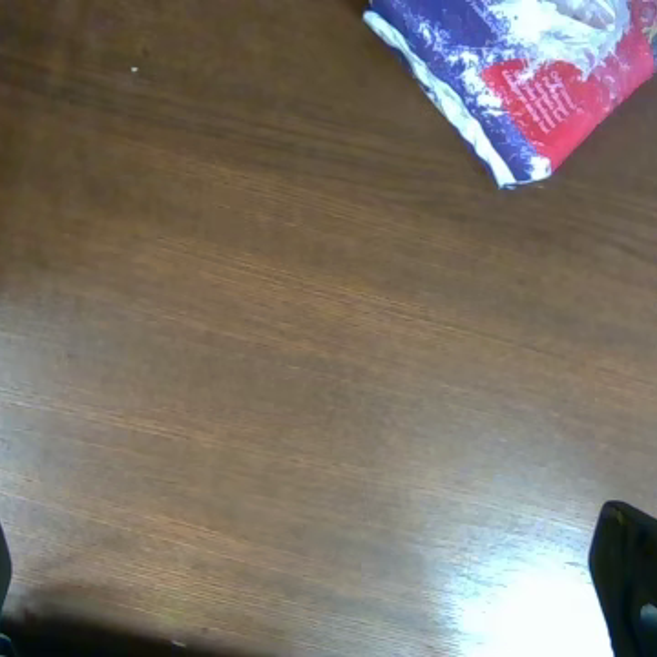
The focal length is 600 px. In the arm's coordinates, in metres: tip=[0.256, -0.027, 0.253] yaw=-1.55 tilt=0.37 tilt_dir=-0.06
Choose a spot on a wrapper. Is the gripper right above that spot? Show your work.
Wrapper: pixel (528, 66)
Where the gripper would land: (290, 349)
Error right in the picture ≈ 0.115 m
Error up in the picture ≈ 0.147 m
Picture right, in the arm's axes = (cos(yaw), sin(yaw)) = (cos(-1.55), sin(-1.55)) = (0.021, -1.000)
Picture up, in the arm's axes = (-sin(yaw), cos(yaw)) = (1.000, 0.021)
Move = error right × picture right + error up × picture up = 0.115 × (0.021, -1.000) + 0.147 × (1.000, 0.021) = (0.149, -0.112) m
New position = tip + move = (0.256, -0.027) + (0.149, -0.112) = (0.405, -0.139) m
Distance to move = √(0.149² + (-0.112)²) = 0.186 m
Lined up (within 0.02 m)? 0.186 ≥ 0.02, so no
